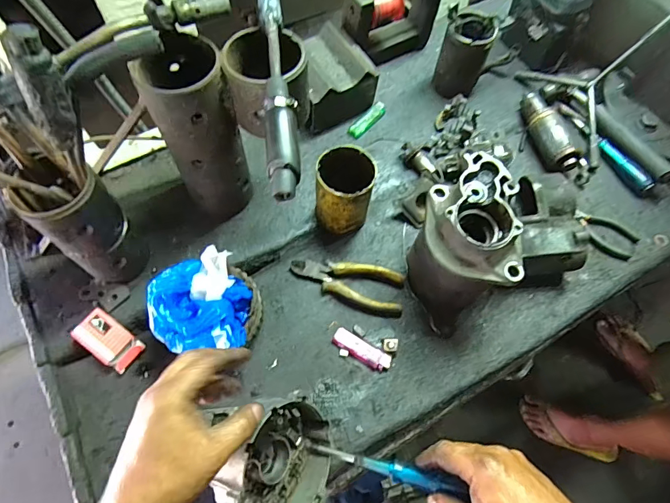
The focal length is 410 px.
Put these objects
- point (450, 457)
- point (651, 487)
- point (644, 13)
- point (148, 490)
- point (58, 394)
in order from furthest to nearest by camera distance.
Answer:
1. point (651, 487)
2. point (644, 13)
3. point (58, 394)
4. point (450, 457)
5. point (148, 490)

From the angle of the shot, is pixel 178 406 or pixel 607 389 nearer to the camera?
pixel 178 406

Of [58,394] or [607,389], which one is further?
[607,389]

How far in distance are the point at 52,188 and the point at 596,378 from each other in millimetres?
1489

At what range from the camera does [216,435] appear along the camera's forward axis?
1.077 feet

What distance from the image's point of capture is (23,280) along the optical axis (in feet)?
1.807

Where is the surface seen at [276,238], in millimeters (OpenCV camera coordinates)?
(-85, -18, 596)

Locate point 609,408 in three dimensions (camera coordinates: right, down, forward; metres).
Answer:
(0.834, 0.474, 1.254)

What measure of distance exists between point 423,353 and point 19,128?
506mm

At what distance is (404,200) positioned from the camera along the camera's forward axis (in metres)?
0.595

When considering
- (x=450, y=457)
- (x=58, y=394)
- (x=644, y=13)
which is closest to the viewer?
(x=450, y=457)

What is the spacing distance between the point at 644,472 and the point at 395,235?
1.177 metres

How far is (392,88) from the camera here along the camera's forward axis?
0.723m

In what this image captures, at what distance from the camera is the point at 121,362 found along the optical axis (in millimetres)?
507

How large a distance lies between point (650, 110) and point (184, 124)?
70.1 centimetres

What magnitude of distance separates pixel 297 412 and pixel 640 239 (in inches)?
21.15

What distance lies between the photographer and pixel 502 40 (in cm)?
78.8

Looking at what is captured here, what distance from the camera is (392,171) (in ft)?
2.125

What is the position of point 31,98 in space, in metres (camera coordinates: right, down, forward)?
(-0.243, -0.122, 0.331)

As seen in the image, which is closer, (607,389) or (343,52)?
(343,52)

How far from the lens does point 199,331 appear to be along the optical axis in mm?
452

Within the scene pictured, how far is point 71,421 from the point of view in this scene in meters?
0.483

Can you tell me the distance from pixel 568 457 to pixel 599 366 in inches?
11.64
